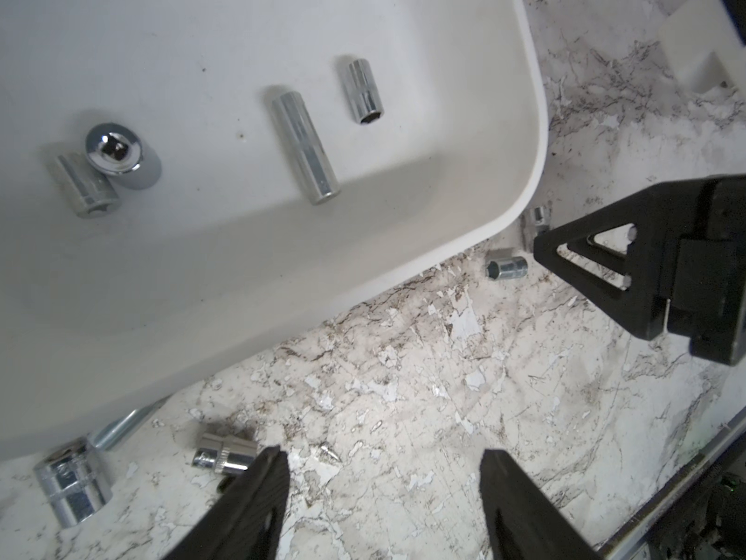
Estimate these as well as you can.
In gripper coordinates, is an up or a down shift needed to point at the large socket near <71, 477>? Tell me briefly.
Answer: Go down.
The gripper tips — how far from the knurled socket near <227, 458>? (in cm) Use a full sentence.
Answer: The gap from the gripper tips to the knurled socket near <227, 458> is around 9.1 centimetres.
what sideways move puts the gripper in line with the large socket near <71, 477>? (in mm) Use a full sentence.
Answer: For the fingers to line up with the large socket near <71, 477>, the hand should shift 123 millimetres to the left.
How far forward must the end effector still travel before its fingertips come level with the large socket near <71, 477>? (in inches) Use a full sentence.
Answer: Projected onto the approach axis, the distance from the fingertips to the large socket near <71, 477> comes to 0.6 inches.
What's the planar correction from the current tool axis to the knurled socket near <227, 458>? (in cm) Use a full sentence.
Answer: Move the gripper 7.2 centimetres to the left and 4.4 centimetres down.
